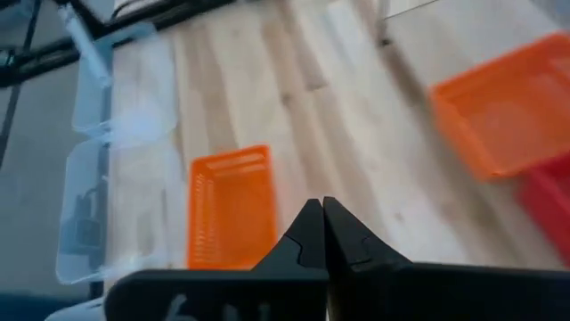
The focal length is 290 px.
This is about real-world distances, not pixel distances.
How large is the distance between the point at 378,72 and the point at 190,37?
1.333ft

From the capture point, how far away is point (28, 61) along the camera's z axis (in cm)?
67.2

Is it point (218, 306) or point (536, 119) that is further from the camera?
point (536, 119)

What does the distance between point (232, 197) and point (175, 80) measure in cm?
28.9

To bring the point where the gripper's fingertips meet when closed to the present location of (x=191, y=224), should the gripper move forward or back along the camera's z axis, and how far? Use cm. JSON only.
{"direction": "forward", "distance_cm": 25.7}

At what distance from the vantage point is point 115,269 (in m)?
0.425

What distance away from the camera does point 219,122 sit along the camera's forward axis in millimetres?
500

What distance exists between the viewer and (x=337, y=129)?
1.458 ft

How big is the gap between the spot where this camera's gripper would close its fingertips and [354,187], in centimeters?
30.2

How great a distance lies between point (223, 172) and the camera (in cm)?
44.1

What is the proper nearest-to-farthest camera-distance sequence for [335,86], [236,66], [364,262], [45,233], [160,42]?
[364,262], [335,86], [236,66], [160,42], [45,233]

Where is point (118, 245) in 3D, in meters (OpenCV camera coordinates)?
(-0.266, 0.129, 0.442)

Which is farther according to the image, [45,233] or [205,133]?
[45,233]

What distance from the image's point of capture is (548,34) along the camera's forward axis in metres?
0.383

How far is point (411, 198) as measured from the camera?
379 mm

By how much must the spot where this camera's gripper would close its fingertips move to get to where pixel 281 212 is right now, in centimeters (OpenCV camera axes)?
(-2.3, 5.3, 29.8)

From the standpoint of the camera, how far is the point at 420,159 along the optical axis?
398 mm

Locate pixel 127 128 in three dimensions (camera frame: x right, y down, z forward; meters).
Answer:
(-0.308, -0.062, 0.543)

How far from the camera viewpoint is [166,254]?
0.418 m

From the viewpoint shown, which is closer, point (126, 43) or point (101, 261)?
point (101, 261)

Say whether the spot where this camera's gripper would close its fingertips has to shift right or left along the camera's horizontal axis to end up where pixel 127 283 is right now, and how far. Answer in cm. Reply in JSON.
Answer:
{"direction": "left", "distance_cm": 3.0}

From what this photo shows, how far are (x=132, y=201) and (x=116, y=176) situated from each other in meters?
0.065

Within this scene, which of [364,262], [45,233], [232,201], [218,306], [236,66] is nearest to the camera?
[218,306]

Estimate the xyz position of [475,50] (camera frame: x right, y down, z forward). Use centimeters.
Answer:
(25.5, -15.4, 39.7)

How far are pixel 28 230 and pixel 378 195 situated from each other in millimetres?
1958

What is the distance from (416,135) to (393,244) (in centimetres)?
15.8

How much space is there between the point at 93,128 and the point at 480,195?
0.661m
